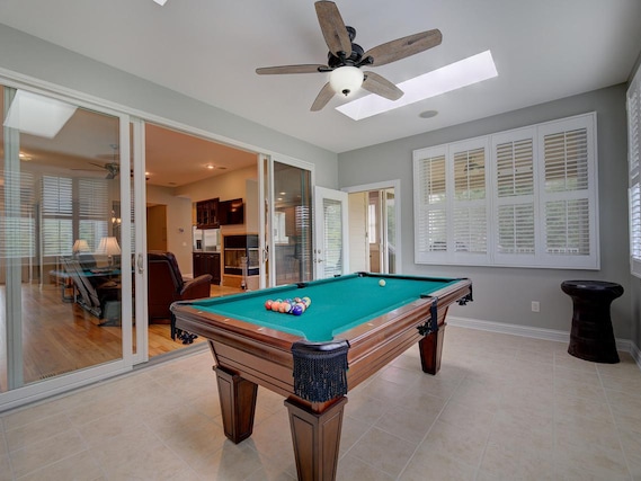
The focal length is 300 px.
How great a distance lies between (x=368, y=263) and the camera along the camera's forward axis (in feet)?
20.0

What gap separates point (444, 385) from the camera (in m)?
2.35

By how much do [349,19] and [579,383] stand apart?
3.22 metres

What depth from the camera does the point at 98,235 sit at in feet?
8.35

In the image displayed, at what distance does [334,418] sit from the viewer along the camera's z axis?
1.22 m

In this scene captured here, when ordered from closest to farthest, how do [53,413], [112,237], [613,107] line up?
[53,413] → [112,237] → [613,107]

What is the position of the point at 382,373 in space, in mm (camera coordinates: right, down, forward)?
(528, 1140, 2581)

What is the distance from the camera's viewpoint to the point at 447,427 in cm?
184

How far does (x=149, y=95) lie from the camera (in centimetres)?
281

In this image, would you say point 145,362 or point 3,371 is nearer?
point 3,371

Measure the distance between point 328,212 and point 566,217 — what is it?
2.94m

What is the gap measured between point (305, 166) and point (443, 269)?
2.49 metres

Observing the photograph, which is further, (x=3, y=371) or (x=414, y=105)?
(x=414, y=105)

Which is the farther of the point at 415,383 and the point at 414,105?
the point at 414,105

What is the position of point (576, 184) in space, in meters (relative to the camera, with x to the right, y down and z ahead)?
(2.73, -0.60, 3.25)

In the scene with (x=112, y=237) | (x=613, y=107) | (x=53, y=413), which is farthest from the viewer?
(x=613, y=107)

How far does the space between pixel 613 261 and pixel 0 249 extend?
531cm

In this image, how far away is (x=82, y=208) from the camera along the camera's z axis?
2.46m

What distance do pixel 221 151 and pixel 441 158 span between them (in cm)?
364

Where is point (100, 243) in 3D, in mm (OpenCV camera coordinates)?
(-1907, 28, 2561)

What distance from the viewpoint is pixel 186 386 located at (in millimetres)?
2383

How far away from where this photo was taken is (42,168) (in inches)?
88.8

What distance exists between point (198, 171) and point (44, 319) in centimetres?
516
